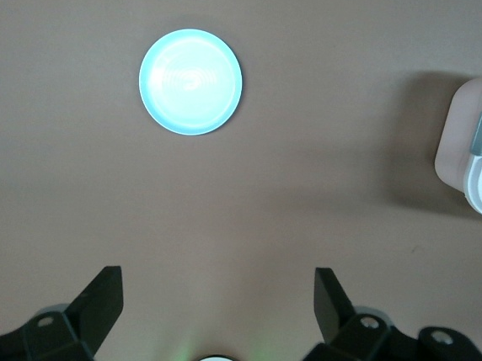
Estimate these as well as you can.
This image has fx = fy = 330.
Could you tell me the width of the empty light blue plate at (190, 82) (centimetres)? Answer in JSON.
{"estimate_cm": 18.5}
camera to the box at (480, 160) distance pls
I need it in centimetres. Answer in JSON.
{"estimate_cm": 45.3}
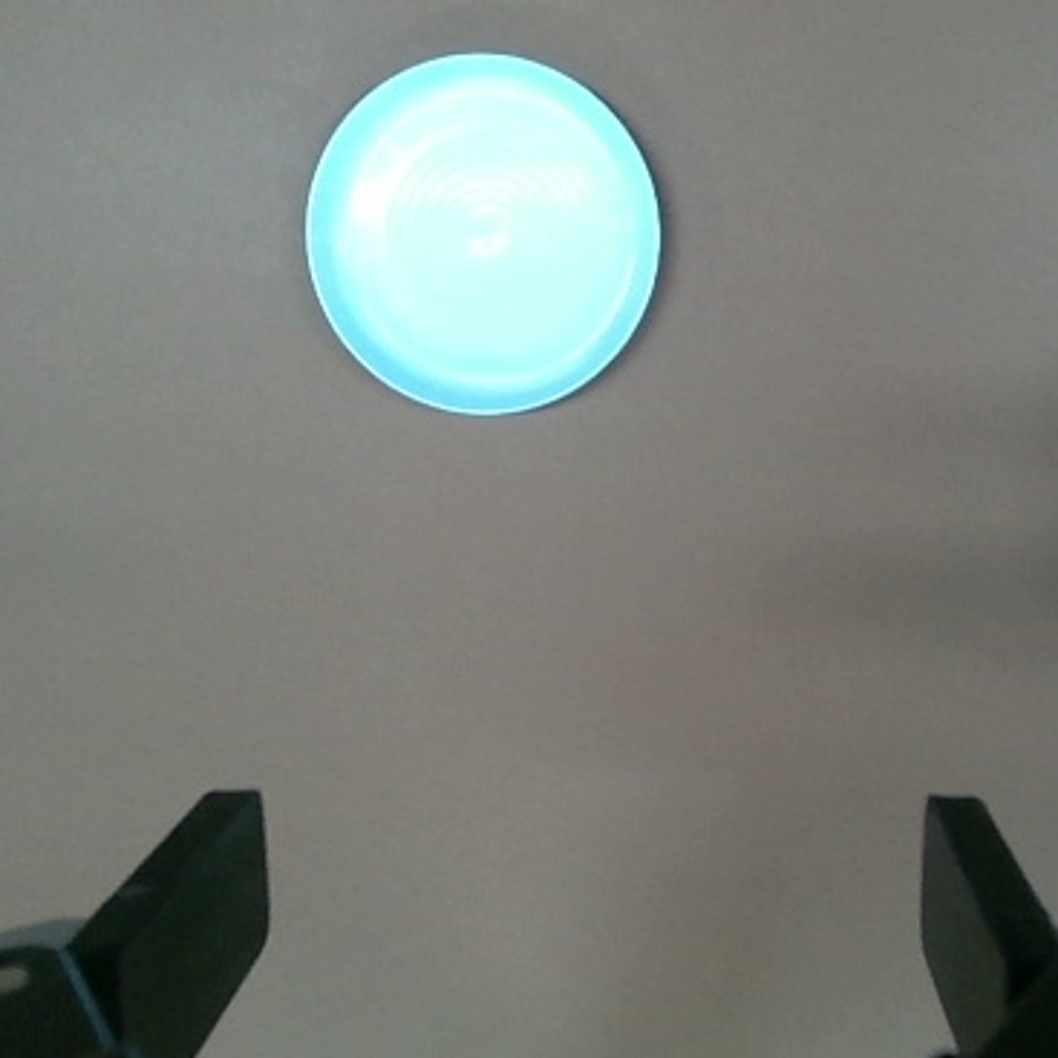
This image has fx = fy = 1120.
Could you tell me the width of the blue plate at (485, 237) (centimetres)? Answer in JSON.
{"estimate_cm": 18.6}
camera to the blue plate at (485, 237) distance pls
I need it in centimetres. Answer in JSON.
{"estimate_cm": 59.0}
